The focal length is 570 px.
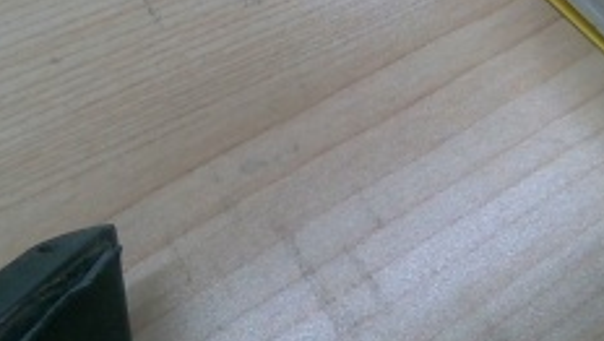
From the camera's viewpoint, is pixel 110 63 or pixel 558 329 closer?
pixel 558 329

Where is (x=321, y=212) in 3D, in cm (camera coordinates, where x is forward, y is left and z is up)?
(10.9, -0.4, -0.8)

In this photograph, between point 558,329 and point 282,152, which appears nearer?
point 558,329

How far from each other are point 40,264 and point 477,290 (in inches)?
2.77

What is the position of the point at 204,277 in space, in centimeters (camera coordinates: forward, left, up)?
(10.4, 1.8, -2.0)

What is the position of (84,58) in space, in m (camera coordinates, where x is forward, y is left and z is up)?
(0.131, 0.048, 0.025)

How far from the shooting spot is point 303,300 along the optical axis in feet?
0.329

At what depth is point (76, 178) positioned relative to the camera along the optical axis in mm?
116

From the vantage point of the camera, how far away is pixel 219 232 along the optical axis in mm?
108

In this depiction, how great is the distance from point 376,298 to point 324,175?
0.027 meters

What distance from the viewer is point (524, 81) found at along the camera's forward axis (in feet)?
0.395

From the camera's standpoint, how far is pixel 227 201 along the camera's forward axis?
0.111 m

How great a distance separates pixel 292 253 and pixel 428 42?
58mm

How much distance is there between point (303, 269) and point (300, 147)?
26 millimetres

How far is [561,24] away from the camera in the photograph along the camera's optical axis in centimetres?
12.7

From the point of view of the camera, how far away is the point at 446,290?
3.91 inches

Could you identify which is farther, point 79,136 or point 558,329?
point 79,136

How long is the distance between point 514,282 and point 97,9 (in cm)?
11.1

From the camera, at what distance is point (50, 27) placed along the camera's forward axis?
0.137 metres

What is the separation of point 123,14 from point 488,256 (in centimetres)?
9.9

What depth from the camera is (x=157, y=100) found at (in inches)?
4.90
